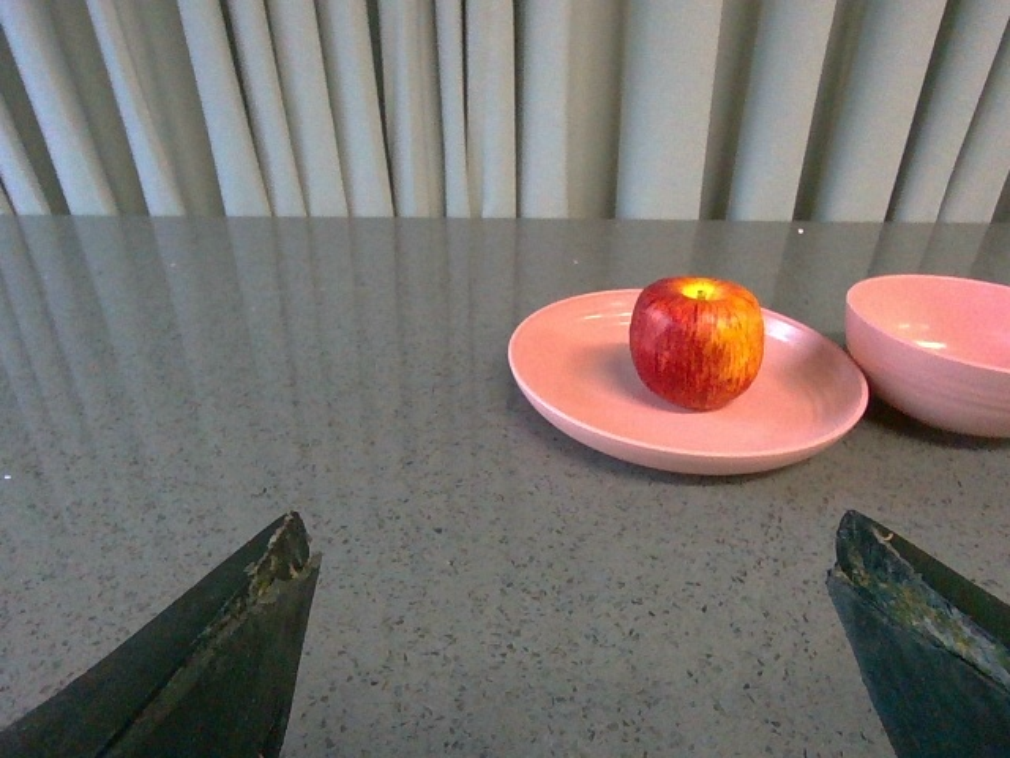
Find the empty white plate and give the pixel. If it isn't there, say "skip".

skip

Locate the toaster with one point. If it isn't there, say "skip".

skip

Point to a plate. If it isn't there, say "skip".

584,371

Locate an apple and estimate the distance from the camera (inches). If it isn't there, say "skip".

695,341, 12.3 inches

